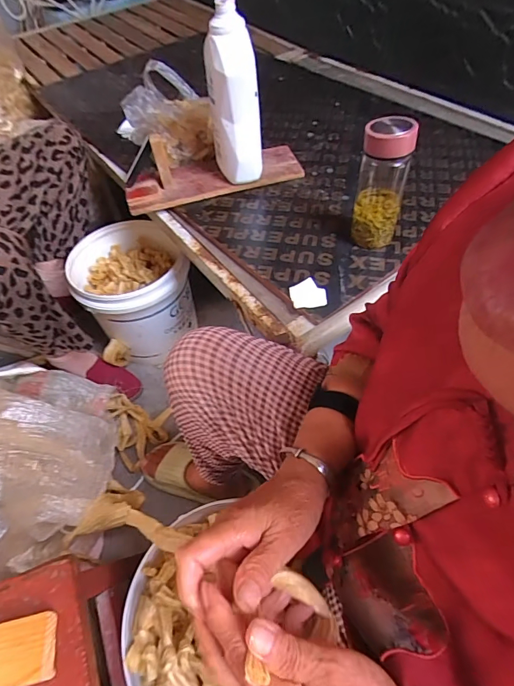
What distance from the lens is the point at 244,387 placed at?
0.460 metres

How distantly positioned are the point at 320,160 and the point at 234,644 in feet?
2.836

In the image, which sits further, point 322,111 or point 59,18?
point 59,18

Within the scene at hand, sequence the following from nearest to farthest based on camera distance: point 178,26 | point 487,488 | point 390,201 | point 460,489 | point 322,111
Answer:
point 487,488 → point 460,489 → point 390,201 → point 322,111 → point 178,26

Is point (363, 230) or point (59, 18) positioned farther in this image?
point (59, 18)

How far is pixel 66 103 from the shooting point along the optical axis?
110.0cm

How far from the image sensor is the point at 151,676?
43.8 centimetres

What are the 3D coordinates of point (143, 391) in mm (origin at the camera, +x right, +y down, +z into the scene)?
(-271, 115, 955)

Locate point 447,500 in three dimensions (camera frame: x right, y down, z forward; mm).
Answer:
(121, 100, 253)

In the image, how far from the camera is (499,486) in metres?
0.216

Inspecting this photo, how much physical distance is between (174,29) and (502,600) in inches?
75.54

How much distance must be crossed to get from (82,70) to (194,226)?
946 millimetres

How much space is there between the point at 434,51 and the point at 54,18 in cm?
153.5

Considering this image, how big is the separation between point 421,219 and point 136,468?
0.736 meters

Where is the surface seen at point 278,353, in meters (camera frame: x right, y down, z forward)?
(0.027, 0.013, 0.493)

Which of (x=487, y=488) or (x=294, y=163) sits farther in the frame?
(x=294, y=163)

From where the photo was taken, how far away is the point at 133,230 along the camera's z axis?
985mm

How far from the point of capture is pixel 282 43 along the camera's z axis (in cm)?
140.0

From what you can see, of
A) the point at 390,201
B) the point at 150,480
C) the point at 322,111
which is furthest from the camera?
the point at 322,111

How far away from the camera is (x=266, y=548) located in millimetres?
277

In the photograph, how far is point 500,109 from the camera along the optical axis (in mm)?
946

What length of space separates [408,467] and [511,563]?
7.0 cm

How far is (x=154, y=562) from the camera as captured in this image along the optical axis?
511 mm
